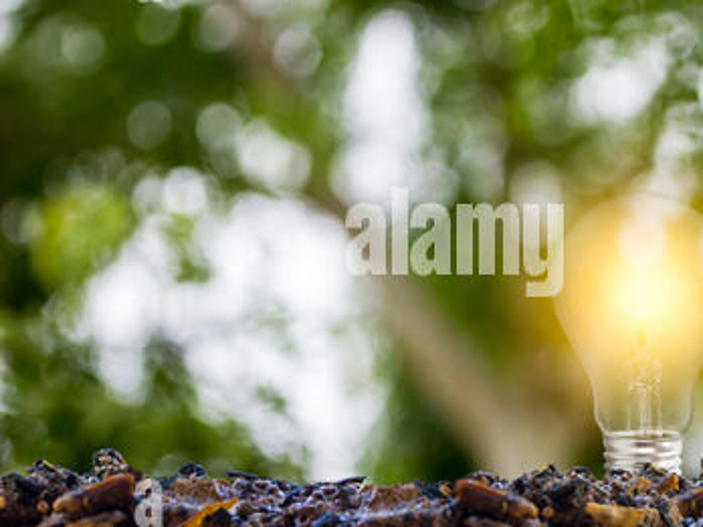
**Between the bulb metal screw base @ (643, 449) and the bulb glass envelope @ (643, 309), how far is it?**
8.1cm

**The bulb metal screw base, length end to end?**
2.4cm

